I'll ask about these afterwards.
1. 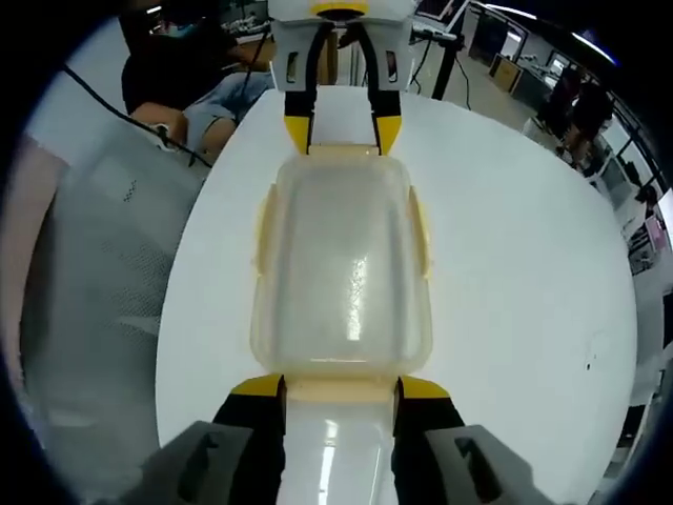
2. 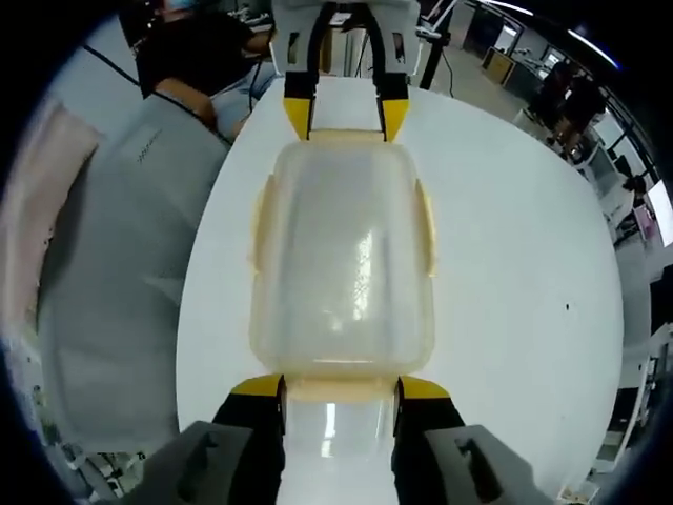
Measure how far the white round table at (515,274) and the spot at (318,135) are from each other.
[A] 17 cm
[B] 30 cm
B
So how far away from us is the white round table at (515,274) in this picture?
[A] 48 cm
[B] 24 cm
B
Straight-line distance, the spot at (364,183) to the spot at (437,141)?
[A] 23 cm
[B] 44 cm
A
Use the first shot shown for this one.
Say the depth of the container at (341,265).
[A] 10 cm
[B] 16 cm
B
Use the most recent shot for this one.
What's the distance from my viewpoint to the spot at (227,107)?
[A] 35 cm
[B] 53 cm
B
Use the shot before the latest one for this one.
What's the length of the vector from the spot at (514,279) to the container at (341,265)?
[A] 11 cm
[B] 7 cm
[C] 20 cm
C
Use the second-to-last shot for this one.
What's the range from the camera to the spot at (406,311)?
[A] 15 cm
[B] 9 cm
A
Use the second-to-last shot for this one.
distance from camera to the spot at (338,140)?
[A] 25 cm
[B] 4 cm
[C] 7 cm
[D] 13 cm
A
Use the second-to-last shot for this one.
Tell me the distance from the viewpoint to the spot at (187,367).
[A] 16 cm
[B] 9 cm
A
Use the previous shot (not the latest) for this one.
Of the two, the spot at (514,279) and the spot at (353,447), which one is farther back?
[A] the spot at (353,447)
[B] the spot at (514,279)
B
